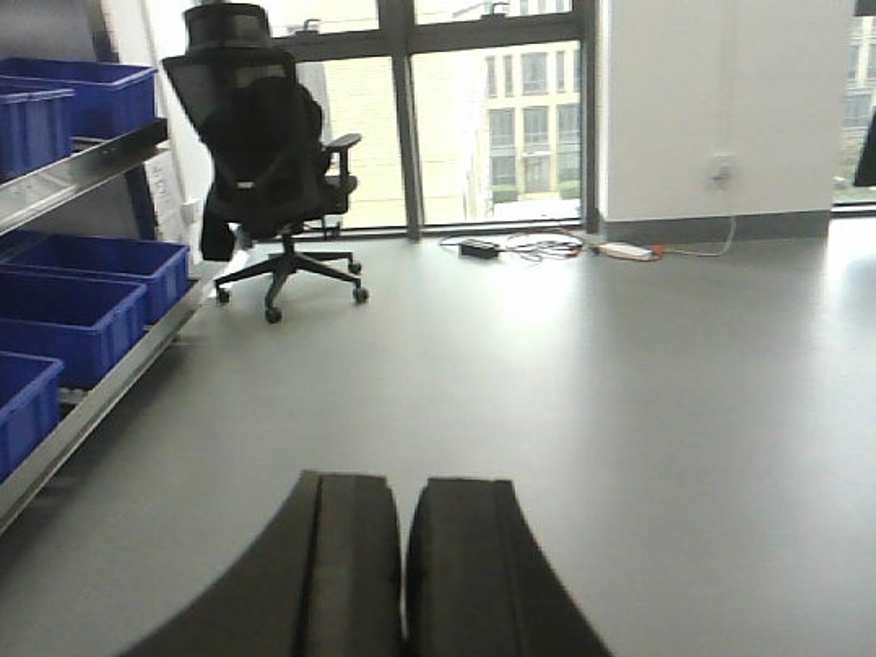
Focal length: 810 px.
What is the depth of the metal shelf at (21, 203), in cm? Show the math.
True size ≈ 10.6 cm
Edges: (10, 180), (30, 221)
Apparent size = √((30 - 10)² + (221 - 180)²) = 46 px
Distance from the camera = focal length × true size / apparent size = 810 × 10.6 / 46 = 186.7 cm
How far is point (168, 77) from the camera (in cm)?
282.5
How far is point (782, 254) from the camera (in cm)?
311.6
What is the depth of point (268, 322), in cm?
295.3
